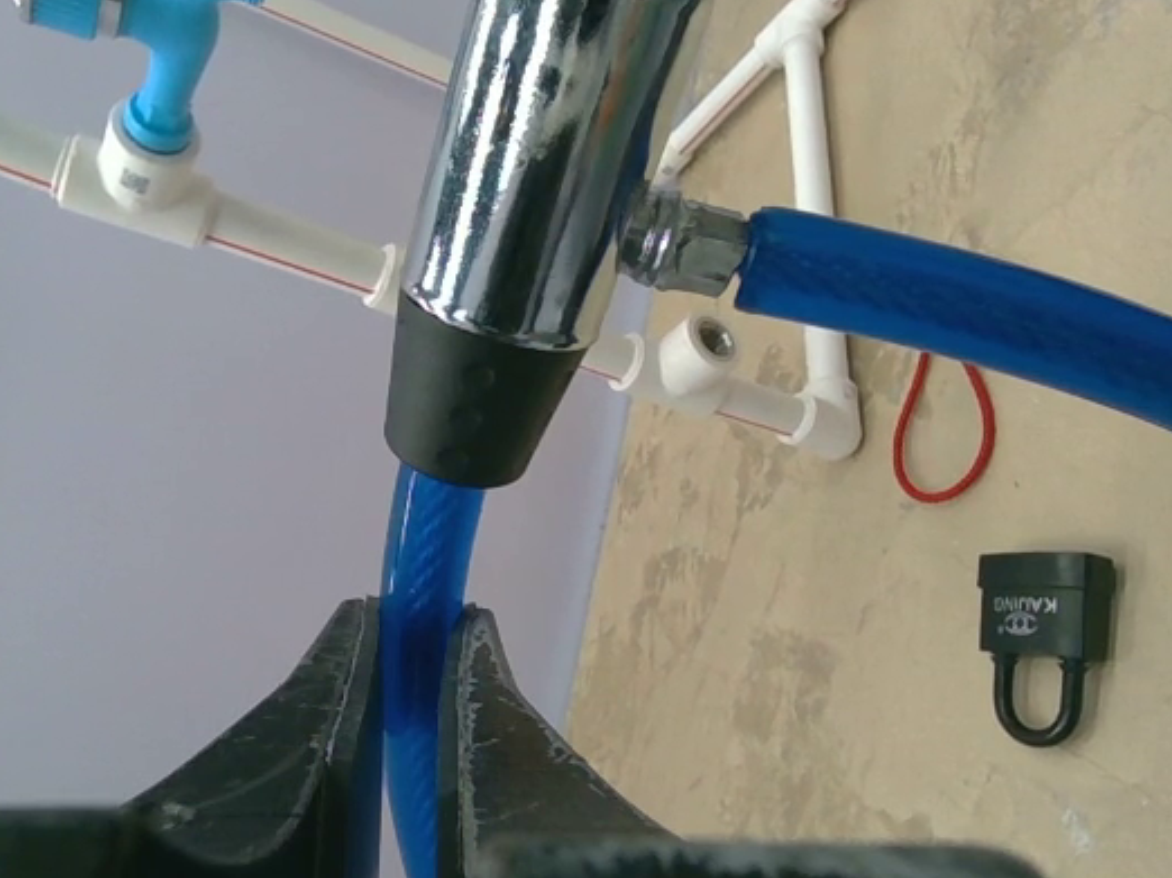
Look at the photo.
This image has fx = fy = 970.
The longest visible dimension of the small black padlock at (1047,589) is 87 millimeters.
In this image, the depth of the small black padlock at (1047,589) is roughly 435 millimeters.
